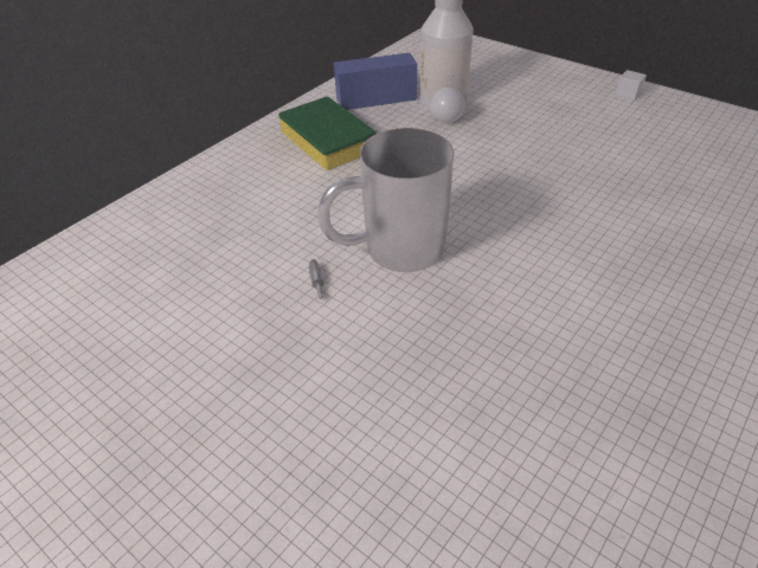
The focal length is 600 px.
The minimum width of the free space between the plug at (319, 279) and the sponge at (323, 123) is 15 cm.
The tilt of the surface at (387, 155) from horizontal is 90 degrees.
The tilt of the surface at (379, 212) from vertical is 1 degree.
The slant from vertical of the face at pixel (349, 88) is 0 degrees.
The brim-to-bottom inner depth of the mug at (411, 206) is 9 cm.
